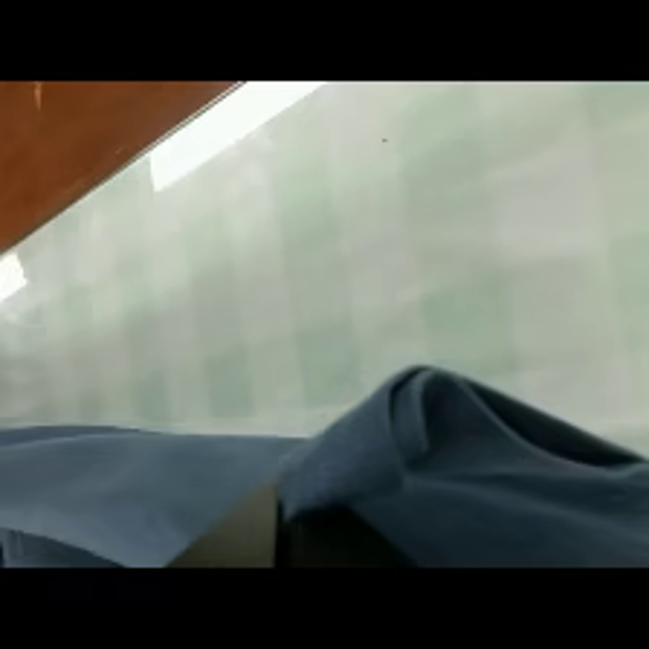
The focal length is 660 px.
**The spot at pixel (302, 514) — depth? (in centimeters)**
roughly 16.2 centimeters

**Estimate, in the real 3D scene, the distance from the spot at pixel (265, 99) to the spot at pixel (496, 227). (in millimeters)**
roughly 152 millimeters

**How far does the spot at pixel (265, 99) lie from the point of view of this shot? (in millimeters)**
roughly 348 millimeters

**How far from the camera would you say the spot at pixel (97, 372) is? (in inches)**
roughly 19.0 inches

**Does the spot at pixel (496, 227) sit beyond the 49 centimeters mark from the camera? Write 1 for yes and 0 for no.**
0

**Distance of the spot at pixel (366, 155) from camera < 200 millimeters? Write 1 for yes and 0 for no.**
0

